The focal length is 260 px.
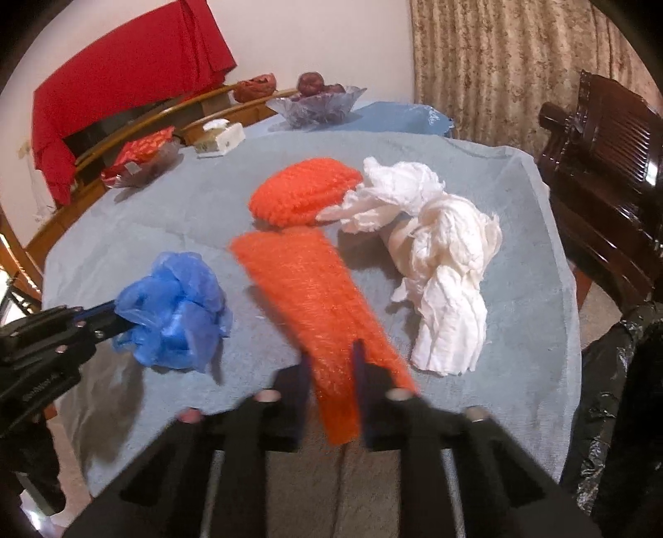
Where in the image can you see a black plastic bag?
[613,393]

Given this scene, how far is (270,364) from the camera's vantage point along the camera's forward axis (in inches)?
5.65

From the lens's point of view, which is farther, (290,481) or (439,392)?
(439,392)

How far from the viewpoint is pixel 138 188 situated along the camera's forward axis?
20.35 inches

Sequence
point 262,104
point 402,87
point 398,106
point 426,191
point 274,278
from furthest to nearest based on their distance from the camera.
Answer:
point 402,87 → point 262,104 → point 398,106 → point 426,191 → point 274,278

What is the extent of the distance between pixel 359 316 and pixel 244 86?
1.470 m

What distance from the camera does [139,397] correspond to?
0.129 meters

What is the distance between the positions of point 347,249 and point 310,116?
0.492 meters

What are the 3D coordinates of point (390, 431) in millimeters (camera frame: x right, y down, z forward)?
(17, 44, 65)

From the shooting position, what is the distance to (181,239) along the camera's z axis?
0.262 meters

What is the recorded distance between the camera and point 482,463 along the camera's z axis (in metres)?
0.044

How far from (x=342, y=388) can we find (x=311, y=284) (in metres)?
0.057

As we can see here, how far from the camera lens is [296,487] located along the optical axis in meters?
0.092

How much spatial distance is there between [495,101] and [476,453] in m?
2.251

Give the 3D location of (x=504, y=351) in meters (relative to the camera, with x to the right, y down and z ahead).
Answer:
(0.101, 0.041, 0.121)

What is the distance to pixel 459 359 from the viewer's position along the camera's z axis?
0.116 m

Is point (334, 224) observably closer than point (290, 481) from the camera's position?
No

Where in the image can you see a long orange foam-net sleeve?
[307,298]

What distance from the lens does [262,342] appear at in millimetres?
155
